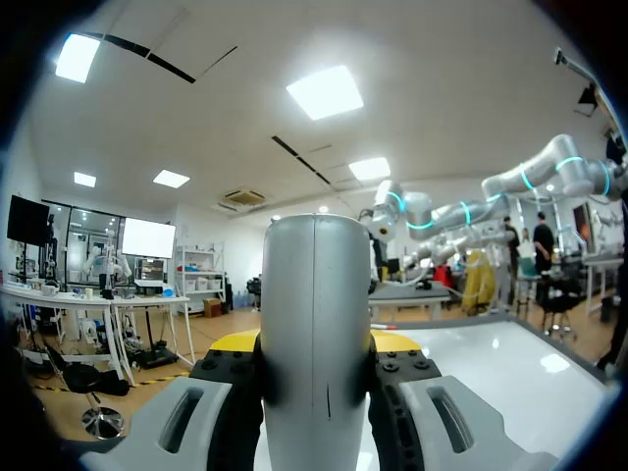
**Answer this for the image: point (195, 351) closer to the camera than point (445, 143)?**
Yes

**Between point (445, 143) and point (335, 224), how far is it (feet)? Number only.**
10.8

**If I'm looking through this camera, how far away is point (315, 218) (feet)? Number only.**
0.3

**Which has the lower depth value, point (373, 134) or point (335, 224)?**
point (335, 224)

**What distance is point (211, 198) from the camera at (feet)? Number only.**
13.3

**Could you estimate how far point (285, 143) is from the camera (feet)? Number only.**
8.3

